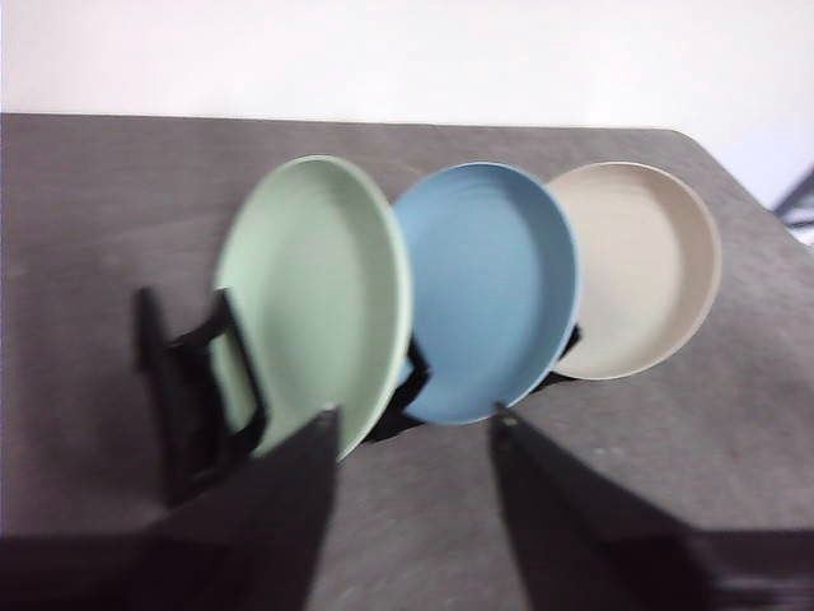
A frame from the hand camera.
Q: Which direction, left or right, would a camera pan that heads toward the beige plate seen at 649,242? Answer in JSON.
A: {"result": "right"}
Q: Which way should a virtual pan shift the view, left or right, so that the beige plate seen at 649,242 drifts toward the edge? Answer in JSON.
A: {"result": "left"}
